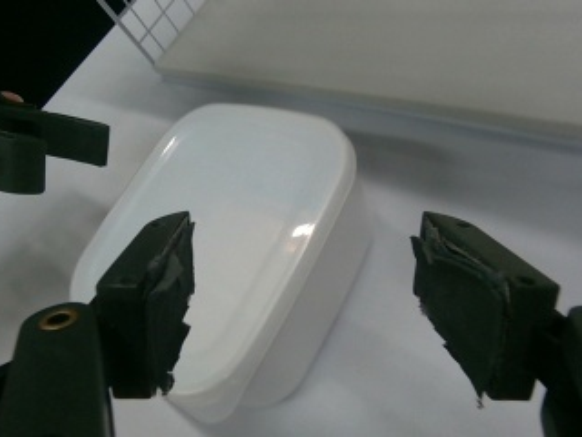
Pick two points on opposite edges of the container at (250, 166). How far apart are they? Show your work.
Real size ≈ 12.3 cm
Edges: (131, 183), (334, 318)
Apparent size = √((334 − 131)² + (318 − 183)²) = 244 px
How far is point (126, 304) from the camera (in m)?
0.067
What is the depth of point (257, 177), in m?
0.167
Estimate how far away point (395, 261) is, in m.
0.192
